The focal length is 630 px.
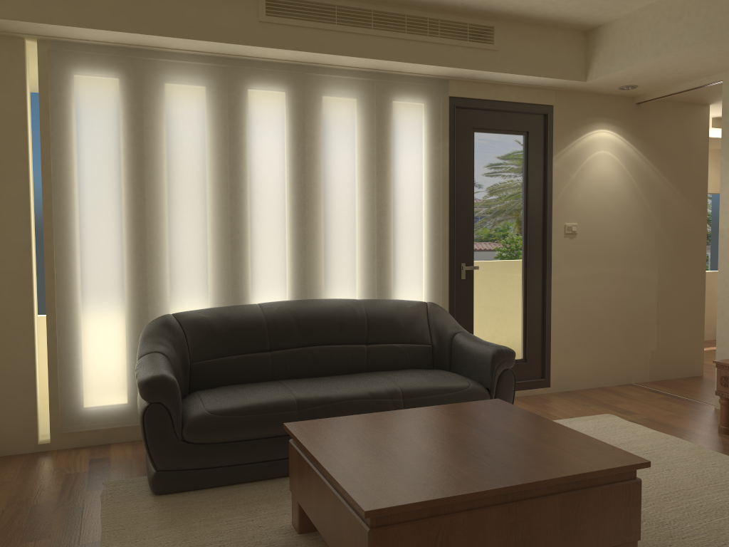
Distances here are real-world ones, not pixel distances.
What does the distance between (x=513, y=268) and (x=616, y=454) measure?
2.94 meters

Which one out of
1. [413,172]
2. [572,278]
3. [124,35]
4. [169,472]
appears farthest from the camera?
[572,278]

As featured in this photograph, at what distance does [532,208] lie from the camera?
5.35 m

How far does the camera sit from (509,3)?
4455mm

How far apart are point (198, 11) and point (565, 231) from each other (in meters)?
3.41

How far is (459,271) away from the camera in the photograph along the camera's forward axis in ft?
16.8

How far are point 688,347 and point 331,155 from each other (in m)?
3.97

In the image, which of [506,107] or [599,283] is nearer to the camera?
[506,107]

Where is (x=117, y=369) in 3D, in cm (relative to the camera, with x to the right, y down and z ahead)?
(-163, 63, 416)

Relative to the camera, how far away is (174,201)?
424cm

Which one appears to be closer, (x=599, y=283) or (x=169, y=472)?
(x=169, y=472)

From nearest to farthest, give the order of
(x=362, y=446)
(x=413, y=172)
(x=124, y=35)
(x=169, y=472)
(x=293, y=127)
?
(x=362, y=446)
(x=169, y=472)
(x=124, y=35)
(x=293, y=127)
(x=413, y=172)

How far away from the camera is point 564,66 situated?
5013 millimetres

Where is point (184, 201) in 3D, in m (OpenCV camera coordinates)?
(-1.22, -0.49, 4.26)

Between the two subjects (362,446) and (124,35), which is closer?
(362,446)

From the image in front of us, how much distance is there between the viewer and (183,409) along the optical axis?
349 centimetres

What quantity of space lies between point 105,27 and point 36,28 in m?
0.40

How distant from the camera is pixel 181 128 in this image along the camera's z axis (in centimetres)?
424

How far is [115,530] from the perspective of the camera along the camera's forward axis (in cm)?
292

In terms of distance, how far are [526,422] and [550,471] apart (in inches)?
24.5

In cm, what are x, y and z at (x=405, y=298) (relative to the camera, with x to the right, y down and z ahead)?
(32, 19, 491)

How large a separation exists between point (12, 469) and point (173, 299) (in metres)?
1.37

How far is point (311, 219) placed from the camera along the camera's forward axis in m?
4.60
